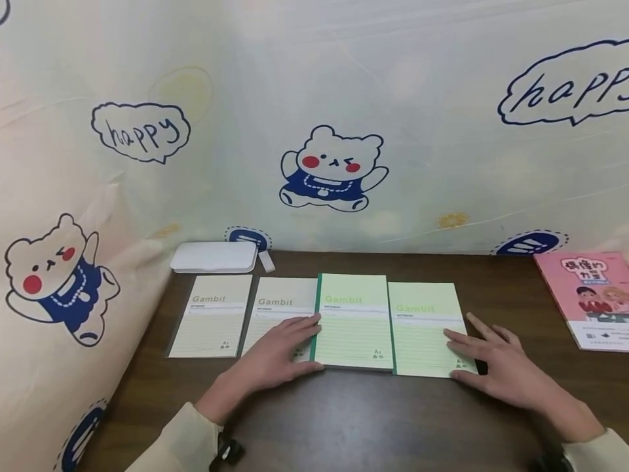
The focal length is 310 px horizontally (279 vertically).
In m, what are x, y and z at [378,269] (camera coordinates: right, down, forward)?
(0.143, 0.083, 0.689)

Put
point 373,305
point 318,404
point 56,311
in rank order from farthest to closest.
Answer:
1. point 373,305
2. point 318,404
3. point 56,311

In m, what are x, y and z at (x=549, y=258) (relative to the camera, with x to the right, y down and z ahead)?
(0.522, 0.056, 0.695)

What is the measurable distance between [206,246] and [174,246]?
78mm

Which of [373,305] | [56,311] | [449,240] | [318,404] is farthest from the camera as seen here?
[449,240]

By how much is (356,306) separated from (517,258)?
1.355 feet

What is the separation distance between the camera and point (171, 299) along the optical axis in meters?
0.707

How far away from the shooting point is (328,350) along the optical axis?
563 millimetres

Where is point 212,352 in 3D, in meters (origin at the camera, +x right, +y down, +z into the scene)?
(-0.201, 0.253, 0.602)

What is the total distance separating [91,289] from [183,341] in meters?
0.208

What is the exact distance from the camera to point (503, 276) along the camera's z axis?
0.684 metres

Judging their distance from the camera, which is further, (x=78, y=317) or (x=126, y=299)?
(x=126, y=299)

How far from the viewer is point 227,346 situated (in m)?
0.604

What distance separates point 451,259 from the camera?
0.713 meters

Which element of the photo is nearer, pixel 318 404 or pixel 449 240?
pixel 318 404

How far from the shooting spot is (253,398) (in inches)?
21.66

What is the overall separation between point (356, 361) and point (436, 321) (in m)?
0.189

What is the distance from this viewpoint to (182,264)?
0.775 meters

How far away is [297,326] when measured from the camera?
554 mm

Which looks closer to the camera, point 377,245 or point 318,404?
point 318,404

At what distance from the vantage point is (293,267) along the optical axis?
71.6 cm

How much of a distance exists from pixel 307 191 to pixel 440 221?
0.909ft

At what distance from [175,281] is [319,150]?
510mm
